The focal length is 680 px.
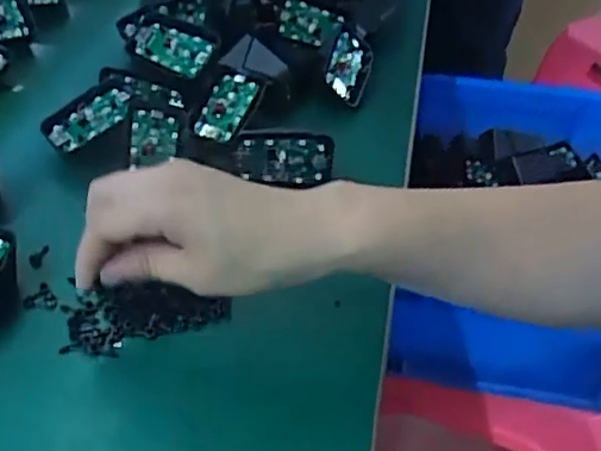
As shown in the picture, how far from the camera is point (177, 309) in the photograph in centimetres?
37.7

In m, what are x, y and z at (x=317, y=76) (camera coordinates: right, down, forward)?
(0.013, -0.118, 0.551)

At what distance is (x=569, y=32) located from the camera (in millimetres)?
1312

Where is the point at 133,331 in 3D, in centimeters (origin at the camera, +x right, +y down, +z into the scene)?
(-9.3, 5.9, 36.9)

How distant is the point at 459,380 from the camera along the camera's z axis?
67.7 cm

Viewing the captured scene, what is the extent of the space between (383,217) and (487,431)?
19.51 inches

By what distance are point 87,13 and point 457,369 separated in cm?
53.0

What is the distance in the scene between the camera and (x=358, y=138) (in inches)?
23.56

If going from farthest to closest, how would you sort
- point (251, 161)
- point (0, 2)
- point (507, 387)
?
point (507, 387) > point (0, 2) > point (251, 161)

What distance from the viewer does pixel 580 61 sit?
1261 mm

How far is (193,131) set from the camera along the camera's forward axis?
0.48 metres

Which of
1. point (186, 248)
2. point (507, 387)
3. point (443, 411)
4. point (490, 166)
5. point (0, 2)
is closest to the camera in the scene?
point (186, 248)

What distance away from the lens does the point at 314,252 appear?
0.31 m

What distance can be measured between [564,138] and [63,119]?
0.62m

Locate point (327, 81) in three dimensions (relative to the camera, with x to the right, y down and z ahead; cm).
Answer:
(2.1, -11.4, 55.3)

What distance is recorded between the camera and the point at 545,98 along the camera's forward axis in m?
0.87

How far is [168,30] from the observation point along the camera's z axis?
0.52 metres

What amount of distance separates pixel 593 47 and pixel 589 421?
2.632 feet

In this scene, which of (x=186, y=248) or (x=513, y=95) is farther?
(x=513, y=95)

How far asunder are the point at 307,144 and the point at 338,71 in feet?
0.40

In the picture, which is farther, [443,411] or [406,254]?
[443,411]

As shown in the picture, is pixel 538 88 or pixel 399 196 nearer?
pixel 399 196

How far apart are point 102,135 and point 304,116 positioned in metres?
0.17
